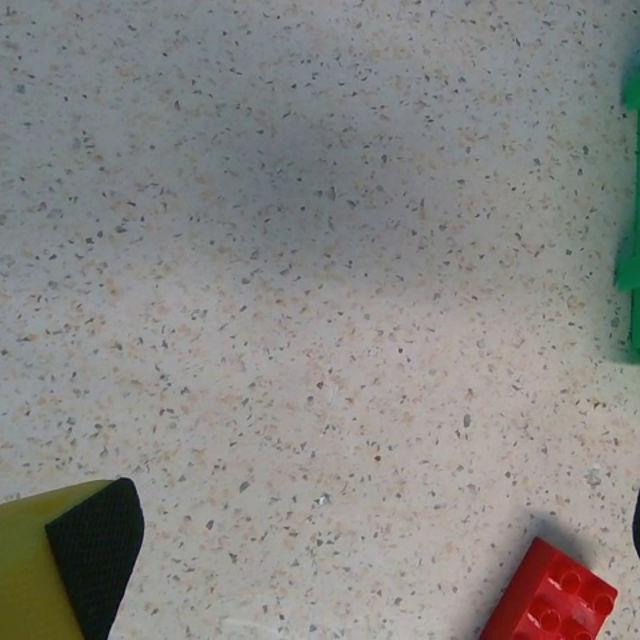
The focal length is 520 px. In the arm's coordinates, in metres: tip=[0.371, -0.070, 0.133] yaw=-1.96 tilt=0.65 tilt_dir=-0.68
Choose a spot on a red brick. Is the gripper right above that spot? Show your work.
Red brick: at (551, 592)
Where the gripper would land: (327, 447)
Gap right in the picture ≈ 0.087 m
Gap up in the picture ≈ -0.056 m
Picture right, in the arm's axes = (cos(yaw), sin(yaw)) = (cos(-1.96), sin(-1.96)) = (-0.379, -0.925)
Picture up, in the arm's axes = (-sin(yaw), cos(yaw)) = (0.925, -0.379)
Move = gap right · picture right + gap up · picture up = 0.087 · (-0.379, -0.925) + (-0.056) · (0.925, -0.379) = (-0.085, -0.059) m
New position = tip + move = (0.371, -0.070) + (-0.085, -0.059) = (0.286, -0.129) m
Length of the move = √((-0.085)² + (-0.059)²) = 0.103 m
Lined up (within 0.02 m)? 0.103 ≥ 0.02, so no
